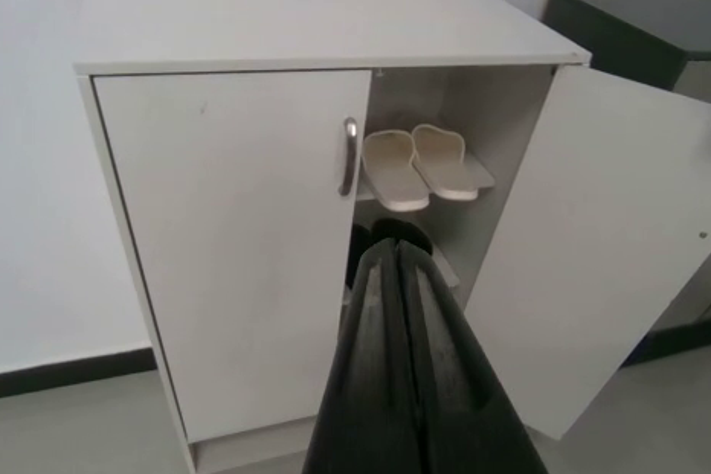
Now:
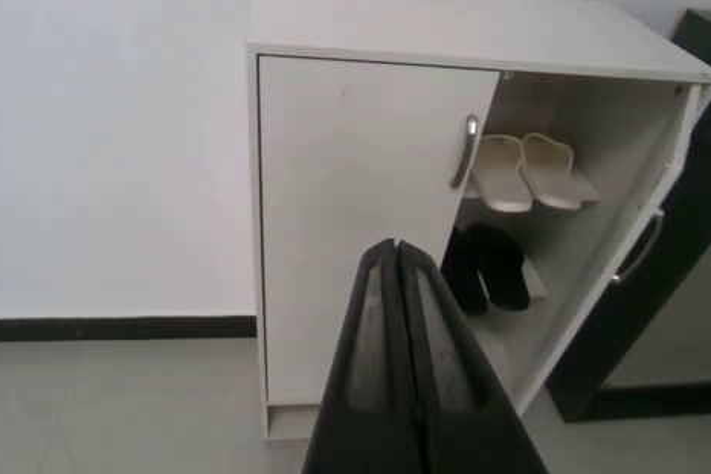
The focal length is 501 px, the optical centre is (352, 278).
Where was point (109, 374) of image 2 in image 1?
[5, 435]
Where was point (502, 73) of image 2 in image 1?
[375, 71]
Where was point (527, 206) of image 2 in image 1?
[424, 202]
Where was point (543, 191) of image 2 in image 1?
[439, 183]
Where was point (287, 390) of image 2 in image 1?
[207, 425]
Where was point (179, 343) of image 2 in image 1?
[84, 387]
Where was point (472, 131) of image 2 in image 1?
[352, 134]
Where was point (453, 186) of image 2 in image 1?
[343, 193]
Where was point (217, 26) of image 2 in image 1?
[61, 39]
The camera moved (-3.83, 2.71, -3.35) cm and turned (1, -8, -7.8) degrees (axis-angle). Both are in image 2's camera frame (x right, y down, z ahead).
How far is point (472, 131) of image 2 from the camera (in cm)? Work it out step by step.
Match in image 1: (352, 134)
Lens distortion: small
With the camera's turn undone = (352, 134) rotated by (-1, 8, 7.8) degrees = (441, 148)
Disparity in x = 441 - 472 = -31 px
Pixels from centre = 441 - 352 = 89 px
Depth = (focal length * move right - pixels from centre * move ahead) / disparity = (501 * (-3.83) - 89 * (-3.35)) / (-31) = (-1918.83 - (-298.15)) / (-31) = -1620.68 / (-31) = 52.3 cm
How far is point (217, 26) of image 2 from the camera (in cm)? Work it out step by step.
Match in image 1: (61, 39)
Lens distortion: small
With the camera's turn undone = (61, 39) rotated by (-1, 8, 7.8) degrees = (181, 34)
Disparity in x = 181 - 217 = -36 px
Pixels from centre = 181 - 352 = -171 px
Depth = (focal length * move right - pixels from centre * move ahead) / disparity = (501 * (-3.83) - (-171) * (-3.35)) / (-36) = (-1918.83 - 572.85) / (-36) = -2491.68 / (-36) = 69.2 cm
